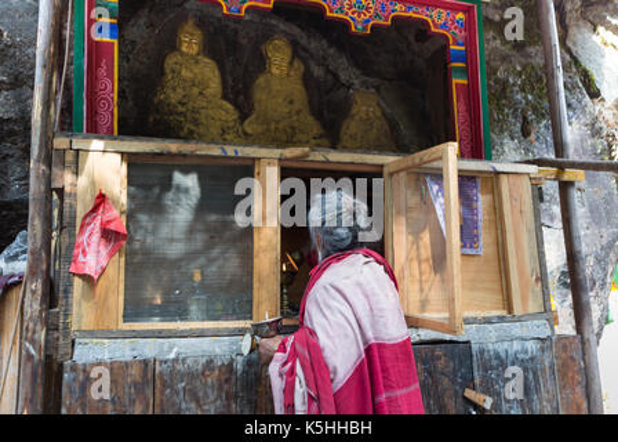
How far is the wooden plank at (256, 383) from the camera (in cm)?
291.0
